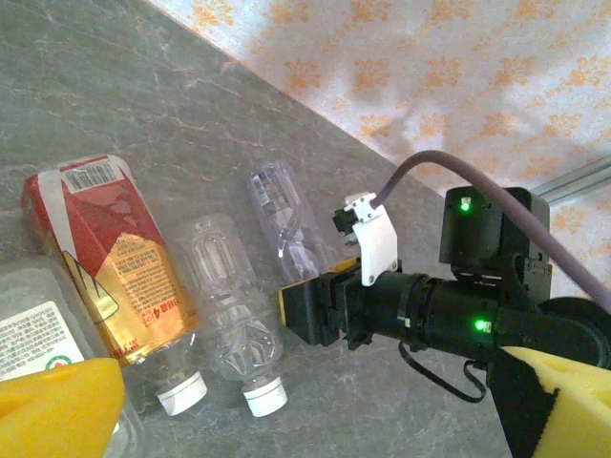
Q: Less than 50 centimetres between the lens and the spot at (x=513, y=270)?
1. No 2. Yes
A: 2
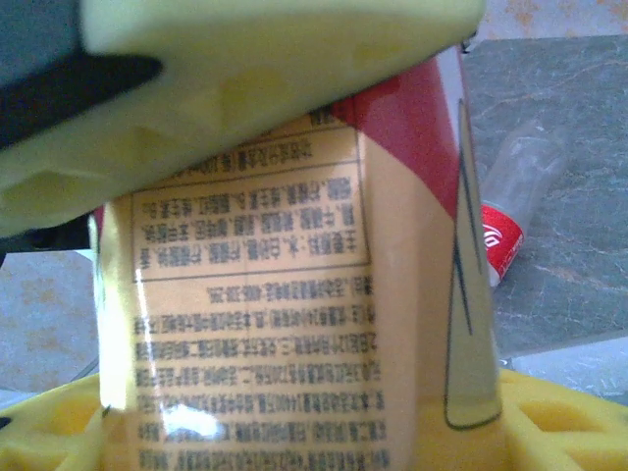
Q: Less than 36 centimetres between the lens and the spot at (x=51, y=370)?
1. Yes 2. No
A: 2
